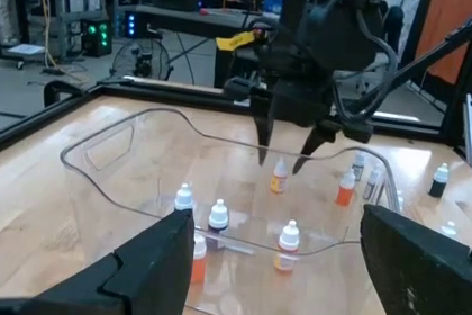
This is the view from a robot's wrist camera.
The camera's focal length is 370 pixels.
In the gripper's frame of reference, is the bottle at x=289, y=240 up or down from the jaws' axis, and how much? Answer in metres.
down by 0.130
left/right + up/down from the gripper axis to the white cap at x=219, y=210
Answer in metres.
left by 0.032; down by 0.116
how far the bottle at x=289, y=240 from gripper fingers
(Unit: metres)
0.227
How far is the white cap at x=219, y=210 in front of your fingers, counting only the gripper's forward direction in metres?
0.213
